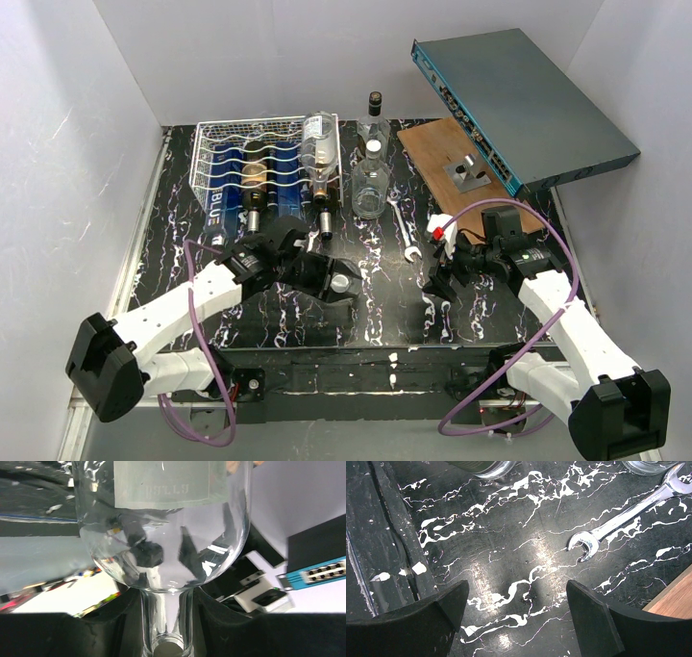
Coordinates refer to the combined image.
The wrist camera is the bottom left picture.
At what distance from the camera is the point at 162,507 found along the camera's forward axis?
79 mm

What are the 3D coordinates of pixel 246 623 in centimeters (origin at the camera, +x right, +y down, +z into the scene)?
(1.8, 1.5, 4.1)

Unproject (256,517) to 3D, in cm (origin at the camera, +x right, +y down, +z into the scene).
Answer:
(31.5, -15.6, 63.4)

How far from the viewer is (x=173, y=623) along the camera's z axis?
10.9 cm

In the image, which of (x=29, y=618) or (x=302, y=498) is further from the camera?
(x=302, y=498)

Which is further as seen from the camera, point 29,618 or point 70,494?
point 70,494

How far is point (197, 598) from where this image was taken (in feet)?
0.32

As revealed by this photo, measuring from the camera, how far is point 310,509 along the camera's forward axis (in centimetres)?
57.4

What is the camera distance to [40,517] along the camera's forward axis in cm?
27.2

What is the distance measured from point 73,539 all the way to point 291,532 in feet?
2.22

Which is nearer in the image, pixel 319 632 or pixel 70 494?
pixel 319 632

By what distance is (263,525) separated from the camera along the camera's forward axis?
63.2 centimetres

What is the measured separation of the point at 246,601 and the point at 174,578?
219 millimetres

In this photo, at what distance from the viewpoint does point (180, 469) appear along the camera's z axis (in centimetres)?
7.5

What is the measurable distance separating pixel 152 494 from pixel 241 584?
246 mm

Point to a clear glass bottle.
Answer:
[163, 538]

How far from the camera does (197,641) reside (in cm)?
9.0

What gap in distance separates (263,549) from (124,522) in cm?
26.6
